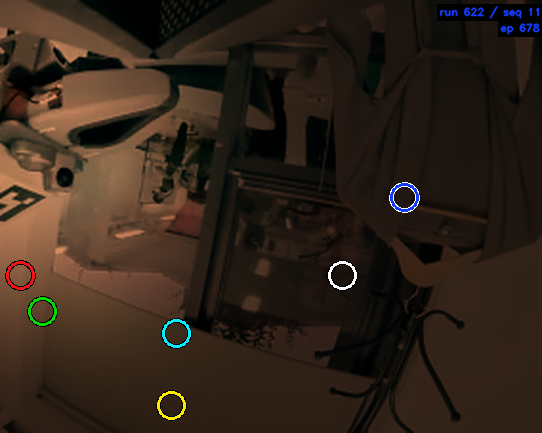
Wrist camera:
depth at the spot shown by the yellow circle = 44.2 inches
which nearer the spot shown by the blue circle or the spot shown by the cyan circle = the spot shown by the blue circle
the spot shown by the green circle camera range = 44.0 inches
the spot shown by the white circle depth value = 47.7 inches
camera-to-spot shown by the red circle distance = 38.6 inches
